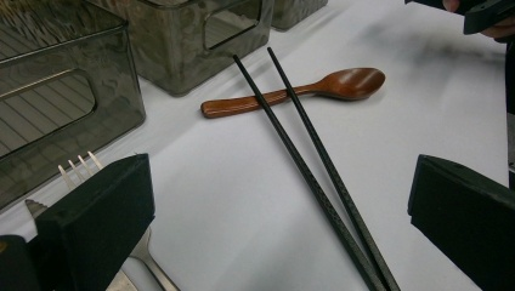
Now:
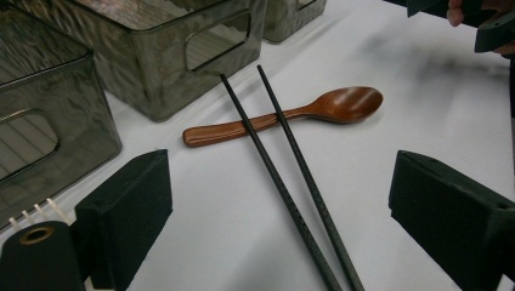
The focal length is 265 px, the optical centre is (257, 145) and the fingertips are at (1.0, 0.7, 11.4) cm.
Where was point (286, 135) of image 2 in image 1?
[297, 110]
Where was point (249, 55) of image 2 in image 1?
[259, 39]
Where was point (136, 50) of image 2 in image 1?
[162, 25]
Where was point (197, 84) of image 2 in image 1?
[211, 64]
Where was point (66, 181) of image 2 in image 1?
[97, 144]
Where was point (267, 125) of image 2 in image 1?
[279, 100]
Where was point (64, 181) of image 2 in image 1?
[96, 144]
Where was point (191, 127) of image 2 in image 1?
[208, 101]
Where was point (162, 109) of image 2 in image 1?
[181, 85]
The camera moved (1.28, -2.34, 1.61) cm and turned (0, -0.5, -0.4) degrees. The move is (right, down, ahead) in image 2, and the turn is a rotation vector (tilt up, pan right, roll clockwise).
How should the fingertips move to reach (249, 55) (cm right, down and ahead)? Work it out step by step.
Match in image 1: (259, 39)
Lens distortion: small
With the camera's turn undone = (259, 39) rotated by (0, 0.5, 0.4) degrees = (262, 39)
Parallax in y = 39 - 55 = -16 px
Pixels from centre = 39 - 145 = -106 px
Depth = (focal length * move down - pixels from centre * move ahead) / parallax = (265 * (-2.34) - (-106) * 1.61) / (-16) = (-620.1 - (-170.66)) / (-16) = -449.44 / (-16) = 28.1 cm
Right of the camera ≈ -0.9 cm
Down from the camera ≈ -9.7 cm
From the fingertips = (right, down, depth) - fingertips = (-0.9, -9.7, 28.1) - (1.0, 0.7, 11.4) = (-1.9, -10.4, 16.7) cm
Between the fingers? no
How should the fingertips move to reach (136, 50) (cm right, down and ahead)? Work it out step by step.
Match in image 1: (162, 25)
Lens distortion: small
With the camera's turn undone = (162, 25) rotated by (0, 0.5, 0.4) degrees = (165, 25)
Parallax in x = 165 - 136 = 29 px
Pixels from centre = 165 - 257 = -92 px
Depth = (focal length * move right - pixels from centre * move ahead) / parallax = (265 * 1.28 - (-92) * 1.61) / 29 = (339.2 - (-148.12)) / 29 = 487.32 / 29 = 16.8 cm
Right of the camera ≈ -7.8 cm
Down from the camera ≈ -6.1 cm
From the fingertips = (right, down, depth) - fingertips = (-7.8, -6.1, 16.8) - (1.0, 0.7, 11.4) = (-8.8, -6.8, 5.4) cm
Between the fingers? no
